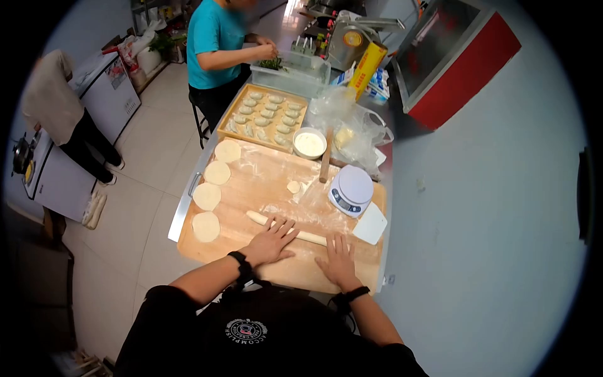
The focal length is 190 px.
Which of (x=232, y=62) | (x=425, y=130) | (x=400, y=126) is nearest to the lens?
(x=232, y=62)

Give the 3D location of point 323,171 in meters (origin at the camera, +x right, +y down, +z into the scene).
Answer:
(0.092, -0.079, 0.655)

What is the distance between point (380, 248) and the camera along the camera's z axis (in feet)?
2.157

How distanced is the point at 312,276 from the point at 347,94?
0.750 metres

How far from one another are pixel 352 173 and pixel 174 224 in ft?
2.126

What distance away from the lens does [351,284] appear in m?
0.461

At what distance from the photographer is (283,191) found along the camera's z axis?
2.109 feet

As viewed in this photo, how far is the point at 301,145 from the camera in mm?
715

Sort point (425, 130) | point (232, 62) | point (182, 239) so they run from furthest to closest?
1. point (425, 130)
2. point (232, 62)
3. point (182, 239)

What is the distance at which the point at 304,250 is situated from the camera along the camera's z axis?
601 mm

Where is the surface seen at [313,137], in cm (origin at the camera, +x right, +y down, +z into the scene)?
(6.5, -22.6, 72.9)

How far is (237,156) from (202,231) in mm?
283

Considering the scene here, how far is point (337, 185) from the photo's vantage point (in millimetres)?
667

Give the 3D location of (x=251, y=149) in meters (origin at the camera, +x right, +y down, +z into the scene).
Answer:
(-0.162, -0.166, 0.671)

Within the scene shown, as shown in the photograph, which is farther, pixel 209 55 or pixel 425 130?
pixel 425 130

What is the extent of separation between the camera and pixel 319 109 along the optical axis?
2.497 feet

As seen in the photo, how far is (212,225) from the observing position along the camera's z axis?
55.6cm

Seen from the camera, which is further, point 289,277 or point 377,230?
point 377,230

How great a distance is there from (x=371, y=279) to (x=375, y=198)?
1.020 feet

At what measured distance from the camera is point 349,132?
772 mm

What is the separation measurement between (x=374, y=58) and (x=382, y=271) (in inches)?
34.23

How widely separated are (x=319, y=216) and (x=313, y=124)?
40.5 cm
